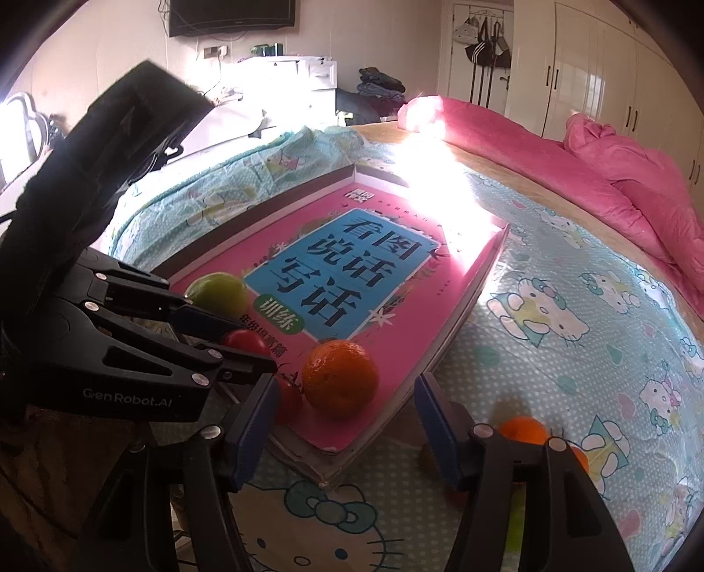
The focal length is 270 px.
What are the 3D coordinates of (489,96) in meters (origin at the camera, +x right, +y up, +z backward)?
(1.568, 2.368, -2.009)

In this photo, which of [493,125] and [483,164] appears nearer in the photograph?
[483,164]

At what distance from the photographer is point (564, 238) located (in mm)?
316

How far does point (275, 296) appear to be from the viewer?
0.690ft

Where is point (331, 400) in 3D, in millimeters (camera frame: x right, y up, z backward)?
(-9, -47, -132)

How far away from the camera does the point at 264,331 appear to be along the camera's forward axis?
188 millimetres

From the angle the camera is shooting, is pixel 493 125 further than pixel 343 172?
Yes

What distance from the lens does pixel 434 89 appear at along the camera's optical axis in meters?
2.31

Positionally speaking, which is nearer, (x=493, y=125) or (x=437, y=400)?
(x=437, y=400)

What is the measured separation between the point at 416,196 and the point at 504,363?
0.755 ft

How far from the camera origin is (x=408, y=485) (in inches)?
4.99

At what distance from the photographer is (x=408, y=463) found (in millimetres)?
137

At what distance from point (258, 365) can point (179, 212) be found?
30.0cm

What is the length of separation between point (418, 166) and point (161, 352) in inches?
19.29

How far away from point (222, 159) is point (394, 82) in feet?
6.37

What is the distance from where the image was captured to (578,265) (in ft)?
0.89

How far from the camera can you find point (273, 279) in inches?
8.80

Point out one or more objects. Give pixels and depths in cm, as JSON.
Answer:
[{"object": "orange", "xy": [339, 378], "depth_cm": 13.2}]
